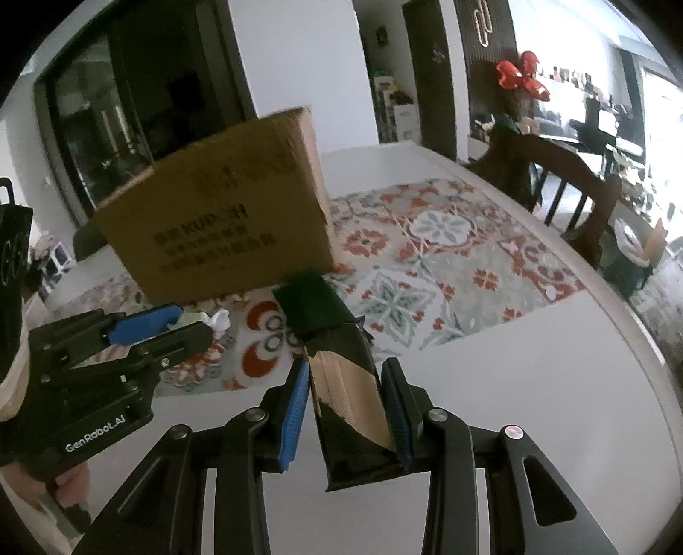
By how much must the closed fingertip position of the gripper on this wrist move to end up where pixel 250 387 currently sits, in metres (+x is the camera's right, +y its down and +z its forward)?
(-0.073, 0.033, 0.051)

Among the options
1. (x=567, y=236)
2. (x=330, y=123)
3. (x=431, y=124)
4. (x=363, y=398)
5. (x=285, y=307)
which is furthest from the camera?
(x=431, y=124)

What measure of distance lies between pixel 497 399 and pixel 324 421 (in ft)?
0.38

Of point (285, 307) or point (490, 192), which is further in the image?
point (490, 192)

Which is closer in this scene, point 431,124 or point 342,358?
point 342,358

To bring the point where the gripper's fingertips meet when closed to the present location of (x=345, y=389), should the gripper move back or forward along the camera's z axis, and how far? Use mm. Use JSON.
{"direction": "back", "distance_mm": 21}

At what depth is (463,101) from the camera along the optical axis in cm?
177.9

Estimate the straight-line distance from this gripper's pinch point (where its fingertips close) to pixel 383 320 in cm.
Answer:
8.2

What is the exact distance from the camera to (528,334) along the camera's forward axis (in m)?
0.17

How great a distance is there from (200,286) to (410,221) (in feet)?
0.82

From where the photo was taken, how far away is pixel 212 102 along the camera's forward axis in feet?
3.58

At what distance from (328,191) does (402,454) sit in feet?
1.34

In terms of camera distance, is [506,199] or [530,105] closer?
[506,199]

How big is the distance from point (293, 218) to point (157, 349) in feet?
0.47

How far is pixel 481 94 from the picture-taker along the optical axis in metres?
1.64

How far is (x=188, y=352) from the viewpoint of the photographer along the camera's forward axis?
12.9 centimetres

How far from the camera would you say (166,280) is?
0.766 ft

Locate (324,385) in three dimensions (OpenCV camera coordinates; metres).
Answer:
(-0.009, 0.040, 0.109)

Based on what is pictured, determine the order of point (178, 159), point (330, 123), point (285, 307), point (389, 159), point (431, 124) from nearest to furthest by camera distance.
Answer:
point (178, 159) < point (285, 307) < point (389, 159) < point (330, 123) < point (431, 124)

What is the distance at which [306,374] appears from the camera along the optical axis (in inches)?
4.29

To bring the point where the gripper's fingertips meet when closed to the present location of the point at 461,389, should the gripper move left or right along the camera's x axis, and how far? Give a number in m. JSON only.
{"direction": "right", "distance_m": 0.074}

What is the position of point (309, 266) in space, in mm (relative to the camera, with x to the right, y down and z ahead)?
(-34, -26, 245)

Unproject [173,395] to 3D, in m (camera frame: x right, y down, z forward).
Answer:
(-0.149, 0.089, 0.180)

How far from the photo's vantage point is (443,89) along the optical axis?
6.589ft

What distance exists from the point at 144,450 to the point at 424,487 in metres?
0.22

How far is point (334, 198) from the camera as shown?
0.39 m

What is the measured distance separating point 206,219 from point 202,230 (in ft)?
0.04
